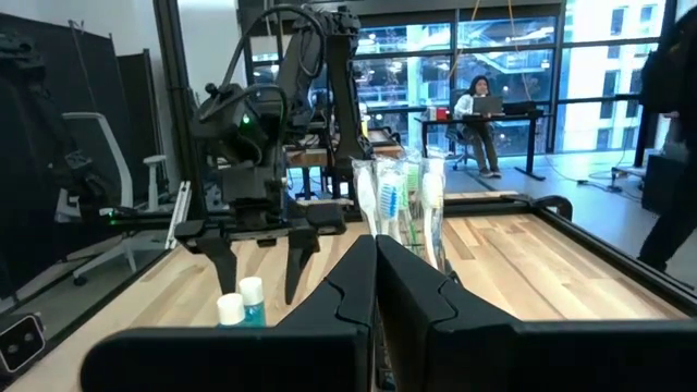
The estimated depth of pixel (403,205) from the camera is 298 millimeters.
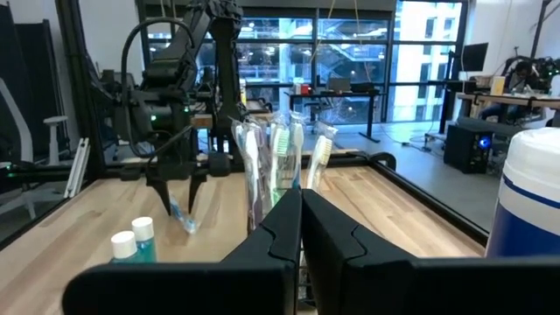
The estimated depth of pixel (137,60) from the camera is 3383 millimeters.
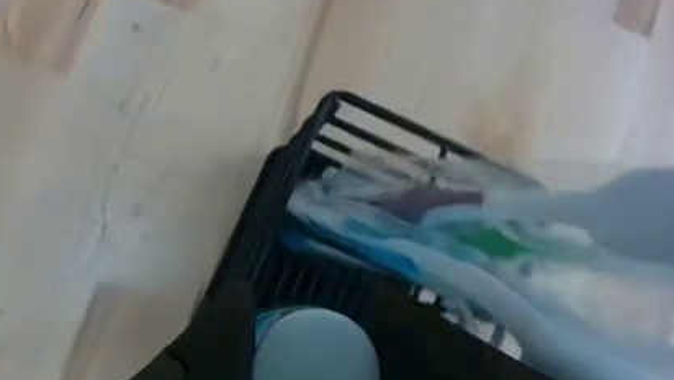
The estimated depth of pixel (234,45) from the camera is 244 millimeters.
